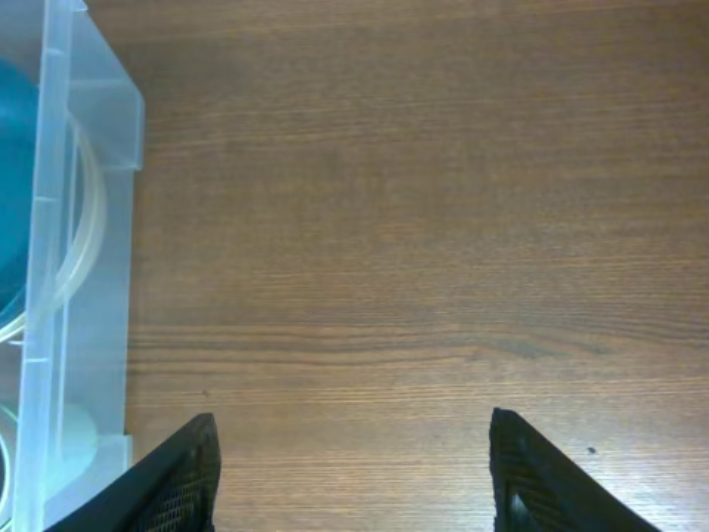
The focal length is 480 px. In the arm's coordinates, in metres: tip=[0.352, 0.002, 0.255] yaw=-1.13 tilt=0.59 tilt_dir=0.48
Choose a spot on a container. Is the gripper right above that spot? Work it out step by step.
Container: at (49, 371)
Where the gripper would land: (354, 370)
Gap right in the image ≈ -0.149 m
Gap up in the image ≈ 0.004 m
Image right, in the arm's axes = (cos(yaw), sin(yaw)) = (cos(-1.13), sin(-1.13)) = (0.427, -0.904)
Image up, in the arm's axes = (-sin(yaw), cos(yaw)) = (0.904, 0.427)
Move = gap right · image right + gap up · image up = -0.149 · (0.427, -0.904) + 0.004 · (0.904, 0.427) = (-0.060, 0.136) m
New position = tip + move = (0.352, 0.002) + (-0.060, 0.136) = (0.292, 0.138) m
Length of the move = √((-0.060)² + 0.136²) = 0.149 m
Lined up (within 0.02 m)? 0.149 ≥ 0.02, so no
